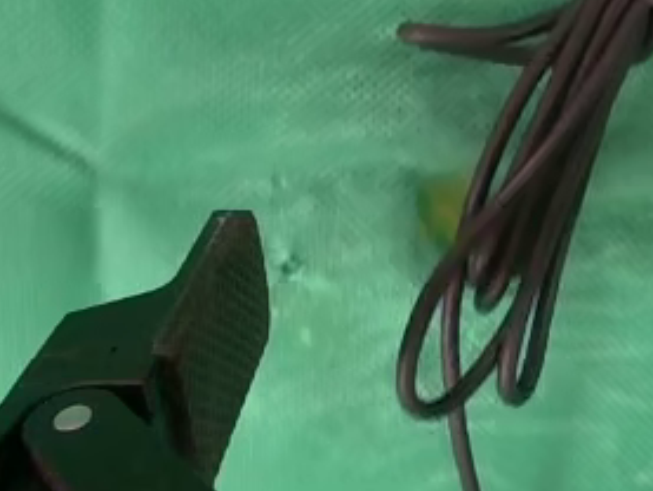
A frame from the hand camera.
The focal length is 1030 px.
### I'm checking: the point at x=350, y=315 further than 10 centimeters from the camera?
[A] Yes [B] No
A

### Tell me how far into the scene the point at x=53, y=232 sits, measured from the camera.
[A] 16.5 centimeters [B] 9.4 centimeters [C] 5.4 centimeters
A

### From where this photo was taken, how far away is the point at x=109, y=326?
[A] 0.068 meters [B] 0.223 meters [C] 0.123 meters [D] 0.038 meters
C

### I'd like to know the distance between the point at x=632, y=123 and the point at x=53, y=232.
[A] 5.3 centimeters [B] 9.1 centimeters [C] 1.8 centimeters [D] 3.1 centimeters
B

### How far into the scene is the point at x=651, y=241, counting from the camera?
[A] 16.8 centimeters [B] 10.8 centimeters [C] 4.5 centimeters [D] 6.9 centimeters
A

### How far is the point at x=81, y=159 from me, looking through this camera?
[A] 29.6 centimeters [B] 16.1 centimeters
B

